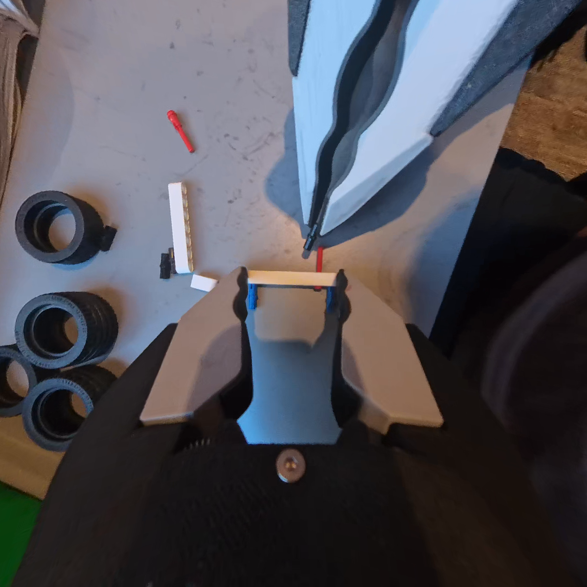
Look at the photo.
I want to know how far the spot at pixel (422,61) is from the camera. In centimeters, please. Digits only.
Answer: 8.0
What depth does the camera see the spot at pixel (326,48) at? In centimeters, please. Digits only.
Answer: 9.1
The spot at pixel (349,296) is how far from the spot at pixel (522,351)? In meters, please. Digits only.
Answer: 0.168
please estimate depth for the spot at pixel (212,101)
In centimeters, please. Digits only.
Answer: 15.4
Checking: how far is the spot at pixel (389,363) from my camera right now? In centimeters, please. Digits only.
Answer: 7.6
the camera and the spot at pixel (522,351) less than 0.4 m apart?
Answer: yes
